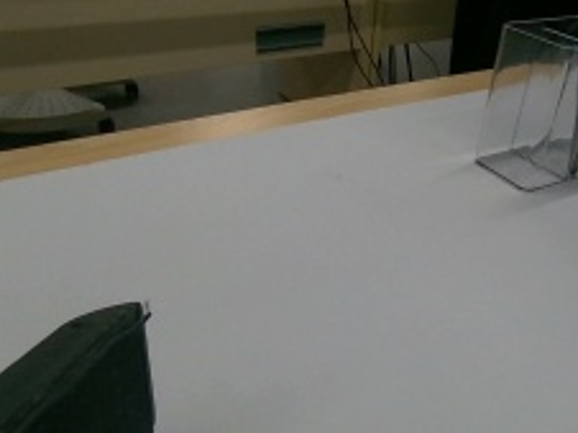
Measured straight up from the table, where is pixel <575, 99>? Relative to the table, the height of pixel <575, 99> is 6.6 centimetres.
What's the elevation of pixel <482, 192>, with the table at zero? Measured up from the table, pixel <482, 192> is at 0.0 centimetres.
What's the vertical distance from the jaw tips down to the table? To bring its tips level with the table, the hand must descend 11.1 centimetres.
